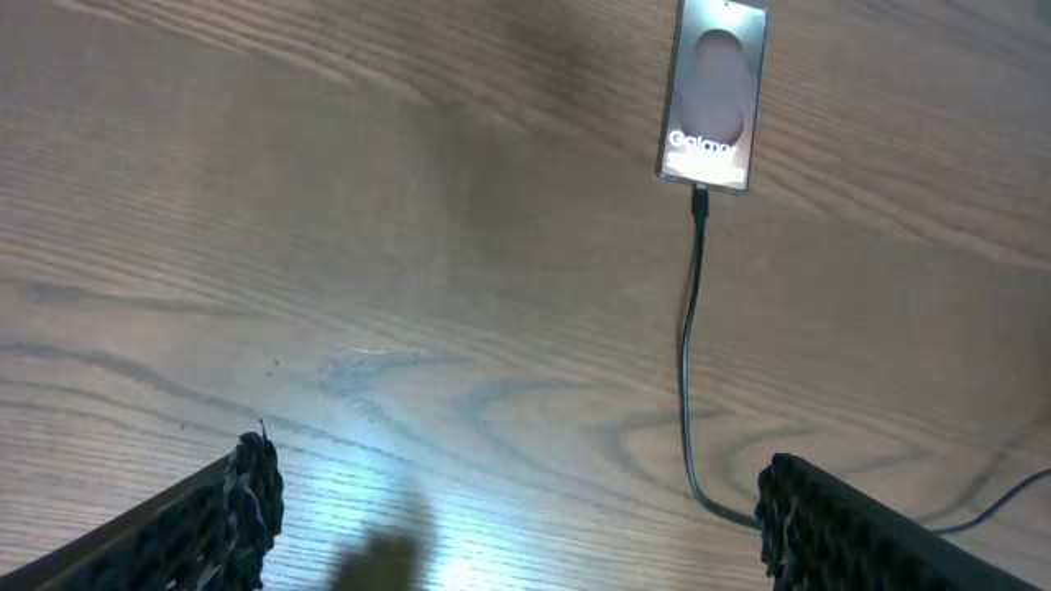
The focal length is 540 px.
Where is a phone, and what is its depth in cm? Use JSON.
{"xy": [720, 35], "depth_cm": 44.0}
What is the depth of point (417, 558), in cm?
38.4
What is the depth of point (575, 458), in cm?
40.7
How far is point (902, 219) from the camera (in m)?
0.47
